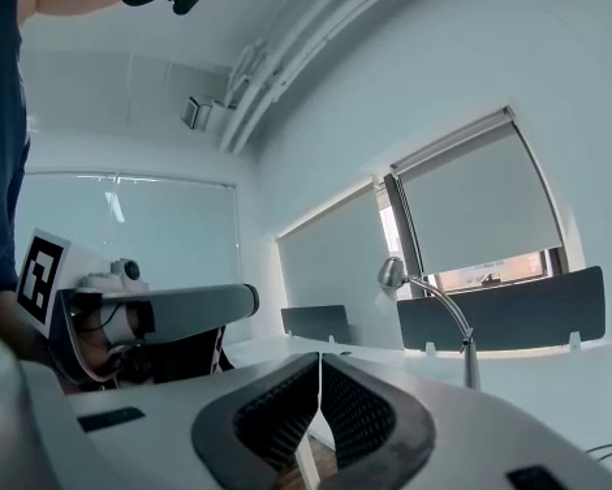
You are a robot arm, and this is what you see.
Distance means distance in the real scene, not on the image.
Checking: how far is the spot at pixel (205, 232) from the spot at pixel (302, 114)? A rough figure will do.

My estimate is 5 ft.

Check: the spot at pixel (205, 232) nearer than 10 ft to camera? Reply YES or NO.

YES

Going by depth from the camera, is the spot at pixel (262, 124) the nearer one relative to the spot at pixel (360, 259)? Reply YES or NO.

NO

In the actual world, the spot at pixel (360, 259) is how far from the spot at pixel (210, 127)? A rough figure will do.

Roughly 7 ft.

At what distance from the camera does the spot at pixel (302, 114) appear? A rough figure will do.

About 5 ft from the camera.

